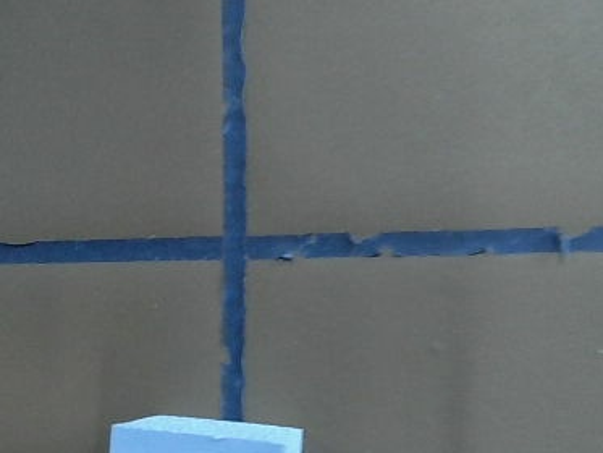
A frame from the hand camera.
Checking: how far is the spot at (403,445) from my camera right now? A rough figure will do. 0.29 m
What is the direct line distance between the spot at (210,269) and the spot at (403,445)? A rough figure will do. 0.10 m
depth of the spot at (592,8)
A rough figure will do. 0.31 m
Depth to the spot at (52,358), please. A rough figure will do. 0.30 m
